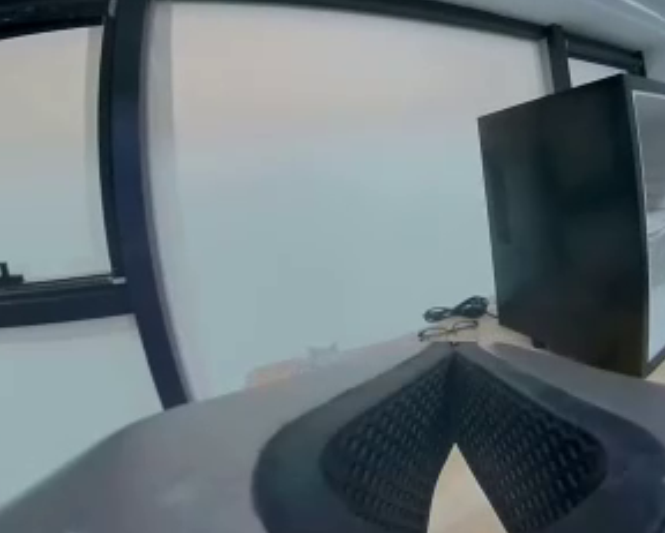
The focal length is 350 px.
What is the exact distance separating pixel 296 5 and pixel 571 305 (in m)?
1.133

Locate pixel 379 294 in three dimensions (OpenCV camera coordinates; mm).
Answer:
(150, 92, 1157)

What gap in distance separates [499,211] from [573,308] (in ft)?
0.773

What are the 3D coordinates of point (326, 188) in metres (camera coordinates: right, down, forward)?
(-0.023, -0.234, 1.063)

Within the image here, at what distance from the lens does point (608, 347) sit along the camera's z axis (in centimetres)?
44.7

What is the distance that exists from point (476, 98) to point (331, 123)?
586 mm

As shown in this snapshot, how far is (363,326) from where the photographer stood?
1.163m

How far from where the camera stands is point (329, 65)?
999 mm

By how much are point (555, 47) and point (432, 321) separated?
1364 millimetres

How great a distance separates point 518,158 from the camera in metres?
0.538

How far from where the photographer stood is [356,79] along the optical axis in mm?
1025

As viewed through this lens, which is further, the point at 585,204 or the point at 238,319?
the point at 238,319

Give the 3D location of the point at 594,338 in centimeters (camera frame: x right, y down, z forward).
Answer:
(40.6, 14.0, 47.1)

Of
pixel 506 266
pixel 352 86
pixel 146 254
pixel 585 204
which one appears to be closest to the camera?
pixel 585 204

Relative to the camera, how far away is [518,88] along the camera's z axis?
116.7 centimetres

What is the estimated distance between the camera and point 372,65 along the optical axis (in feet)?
3.368

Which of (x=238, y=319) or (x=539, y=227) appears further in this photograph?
(x=238, y=319)

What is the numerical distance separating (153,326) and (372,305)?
633mm

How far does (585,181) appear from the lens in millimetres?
412

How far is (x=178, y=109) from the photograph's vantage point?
3.104 feet

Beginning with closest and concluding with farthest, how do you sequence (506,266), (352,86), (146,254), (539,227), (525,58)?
(539,227) → (506,266) → (146,254) → (352,86) → (525,58)

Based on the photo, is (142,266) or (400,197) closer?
(142,266)

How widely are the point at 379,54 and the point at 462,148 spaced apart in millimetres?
455
